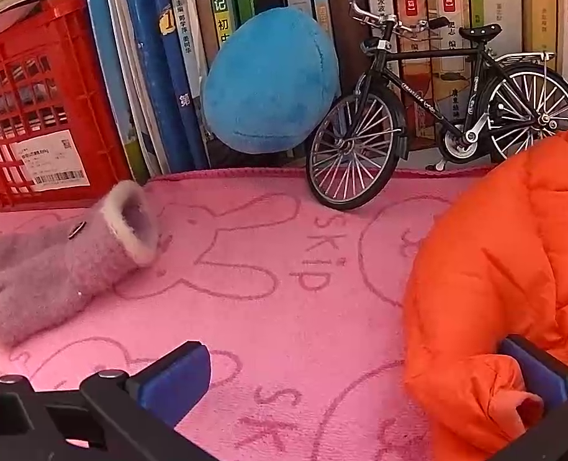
Tell me whether point (218, 409) is closer to the camera than point (279, 33). (Y/N)
Y
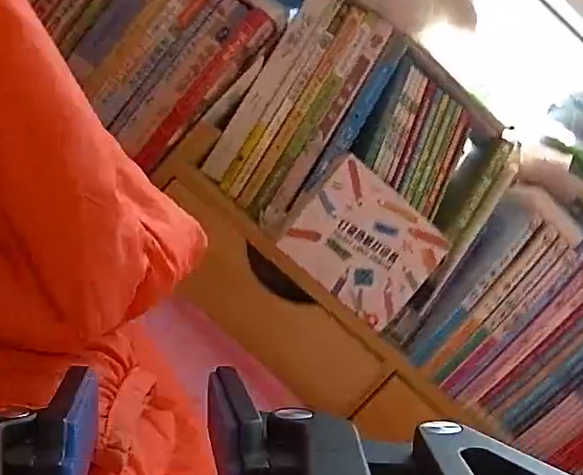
Tell me whether point (505, 470) is closer to the camera than point (344, 74). (Y/N)
Y
